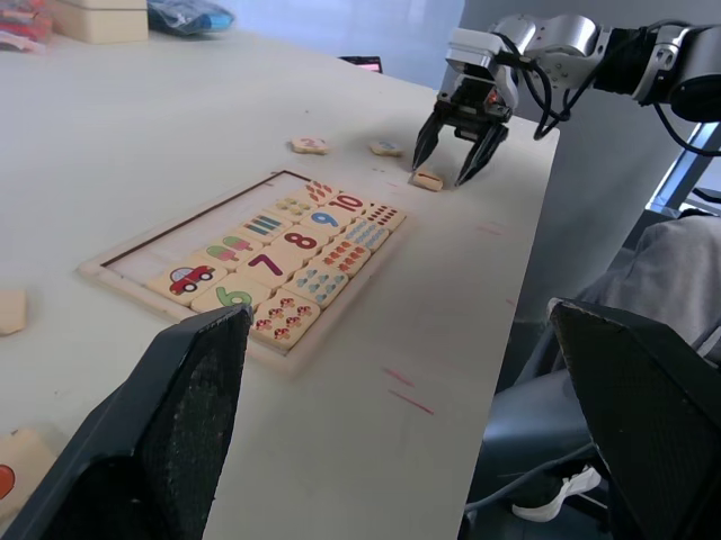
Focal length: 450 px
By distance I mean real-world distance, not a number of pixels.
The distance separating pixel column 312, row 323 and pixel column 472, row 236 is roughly 180 mm.
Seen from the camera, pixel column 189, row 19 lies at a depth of 689 mm.
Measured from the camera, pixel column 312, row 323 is 225 mm away.
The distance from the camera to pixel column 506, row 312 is 277 mm.
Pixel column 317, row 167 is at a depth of 405 mm.
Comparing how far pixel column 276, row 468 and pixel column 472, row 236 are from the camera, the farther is pixel column 472, row 236.
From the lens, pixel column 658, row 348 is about 71 mm away.
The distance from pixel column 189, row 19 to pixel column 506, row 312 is 687 mm.
